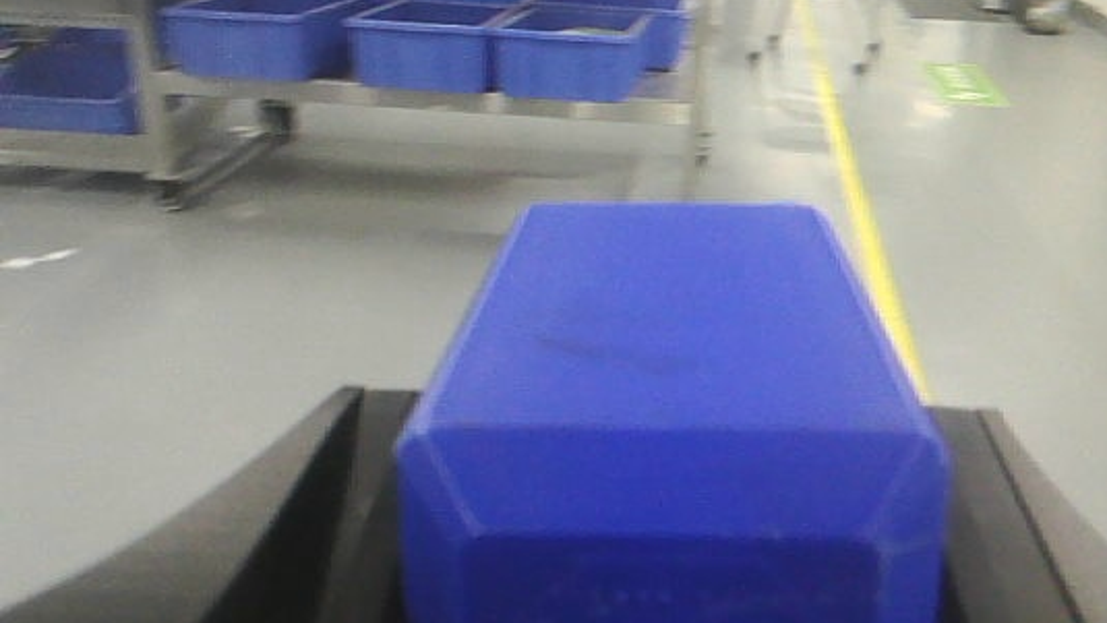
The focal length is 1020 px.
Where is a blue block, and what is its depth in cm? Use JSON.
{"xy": [673, 462], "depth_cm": 7.9}
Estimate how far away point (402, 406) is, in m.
0.105
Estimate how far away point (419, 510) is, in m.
0.079
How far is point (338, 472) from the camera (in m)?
0.097
